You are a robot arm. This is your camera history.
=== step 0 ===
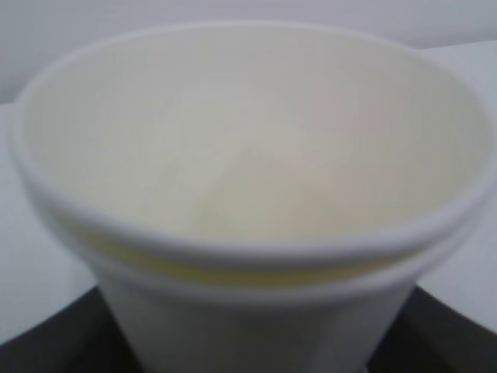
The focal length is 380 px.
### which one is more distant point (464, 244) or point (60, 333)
point (464, 244)

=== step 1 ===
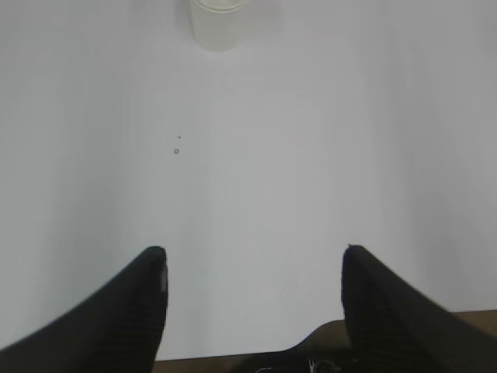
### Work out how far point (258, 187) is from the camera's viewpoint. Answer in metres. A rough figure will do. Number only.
0.43

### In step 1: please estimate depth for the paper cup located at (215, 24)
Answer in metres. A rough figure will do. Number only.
0.42

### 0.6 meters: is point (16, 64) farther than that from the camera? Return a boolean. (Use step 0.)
false

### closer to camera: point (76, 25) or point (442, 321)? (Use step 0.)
point (442, 321)

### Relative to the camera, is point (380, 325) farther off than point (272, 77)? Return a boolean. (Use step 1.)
false

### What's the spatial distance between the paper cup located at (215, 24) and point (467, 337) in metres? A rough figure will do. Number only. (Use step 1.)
0.41

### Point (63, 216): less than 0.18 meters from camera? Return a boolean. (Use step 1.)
false

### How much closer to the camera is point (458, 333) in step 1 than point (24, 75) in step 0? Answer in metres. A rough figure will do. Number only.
0.21

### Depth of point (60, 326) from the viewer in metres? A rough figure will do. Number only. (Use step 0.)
0.08

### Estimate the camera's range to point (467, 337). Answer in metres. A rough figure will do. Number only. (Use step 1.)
0.07

